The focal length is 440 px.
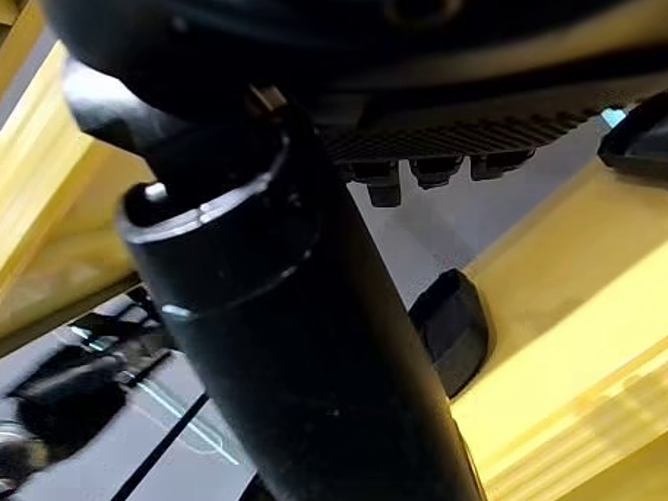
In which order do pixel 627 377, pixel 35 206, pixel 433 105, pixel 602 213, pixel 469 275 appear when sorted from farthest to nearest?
pixel 469 275, pixel 602 213, pixel 35 206, pixel 627 377, pixel 433 105

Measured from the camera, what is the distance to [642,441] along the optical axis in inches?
9.84

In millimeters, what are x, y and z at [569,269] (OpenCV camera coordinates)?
(224, 18, 399)

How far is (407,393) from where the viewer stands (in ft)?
0.214

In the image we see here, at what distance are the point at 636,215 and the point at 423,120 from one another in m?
0.403

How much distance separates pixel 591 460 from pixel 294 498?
10.70 inches

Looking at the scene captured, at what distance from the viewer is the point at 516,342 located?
376 mm

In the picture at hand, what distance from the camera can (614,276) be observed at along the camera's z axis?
33.3 cm

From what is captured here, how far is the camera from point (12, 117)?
0.298m

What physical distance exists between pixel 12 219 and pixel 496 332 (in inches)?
15.62

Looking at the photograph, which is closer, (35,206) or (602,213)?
(35,206)

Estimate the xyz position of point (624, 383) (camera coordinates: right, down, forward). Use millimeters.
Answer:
(178, 81, 250)

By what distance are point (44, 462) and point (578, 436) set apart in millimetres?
462

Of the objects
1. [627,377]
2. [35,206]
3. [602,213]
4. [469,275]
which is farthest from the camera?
[469,275]

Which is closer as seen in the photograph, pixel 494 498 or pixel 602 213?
pixel 494 498

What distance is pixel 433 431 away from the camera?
2.71 inches

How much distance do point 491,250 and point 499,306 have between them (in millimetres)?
170

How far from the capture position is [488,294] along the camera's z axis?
0.509 meters

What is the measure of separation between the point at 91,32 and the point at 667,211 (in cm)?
41.8

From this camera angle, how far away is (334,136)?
70mm

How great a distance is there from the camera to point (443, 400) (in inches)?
2.92

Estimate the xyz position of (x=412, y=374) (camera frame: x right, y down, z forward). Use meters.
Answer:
(0.012, 0.019, 0.066)

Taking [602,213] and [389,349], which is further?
[602,213]
